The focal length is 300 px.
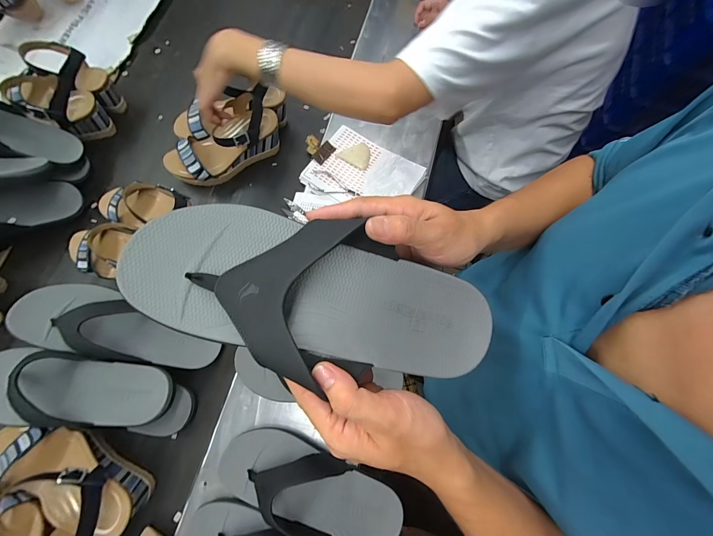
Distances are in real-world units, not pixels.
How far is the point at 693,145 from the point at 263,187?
0.623 metres

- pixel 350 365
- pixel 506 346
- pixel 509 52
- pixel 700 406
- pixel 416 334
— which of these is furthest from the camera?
pixel 509 52

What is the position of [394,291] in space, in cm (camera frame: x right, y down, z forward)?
(3.0, 1.8, 23.5)

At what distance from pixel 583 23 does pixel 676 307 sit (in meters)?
0.461

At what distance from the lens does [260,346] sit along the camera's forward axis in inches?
7.60

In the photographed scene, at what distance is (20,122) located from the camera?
564 millimetres

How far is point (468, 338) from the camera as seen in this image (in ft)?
0.779

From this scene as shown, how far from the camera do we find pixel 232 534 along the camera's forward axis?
431 mm

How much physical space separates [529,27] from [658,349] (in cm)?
42.8

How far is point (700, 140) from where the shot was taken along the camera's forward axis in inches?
7.47

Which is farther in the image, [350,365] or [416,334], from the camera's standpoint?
[416,334]

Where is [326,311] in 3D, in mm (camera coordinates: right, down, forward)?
(-22, 33, 226)

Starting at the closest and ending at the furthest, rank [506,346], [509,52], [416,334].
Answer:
[416,334] < [506,346] < [509,52]

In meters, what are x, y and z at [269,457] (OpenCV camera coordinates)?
(-0.126, 0.275, 0.439)

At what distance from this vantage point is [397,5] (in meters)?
0.745

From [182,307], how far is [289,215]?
41.5 cm

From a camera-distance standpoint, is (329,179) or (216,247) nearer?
(216,247)

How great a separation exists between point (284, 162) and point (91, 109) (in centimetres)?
39.5

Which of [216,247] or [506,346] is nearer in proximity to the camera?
[216,247]

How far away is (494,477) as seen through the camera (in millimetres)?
233

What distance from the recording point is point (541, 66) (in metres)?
0.480

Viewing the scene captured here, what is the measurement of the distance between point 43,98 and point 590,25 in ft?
3.180

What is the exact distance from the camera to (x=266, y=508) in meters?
0.408
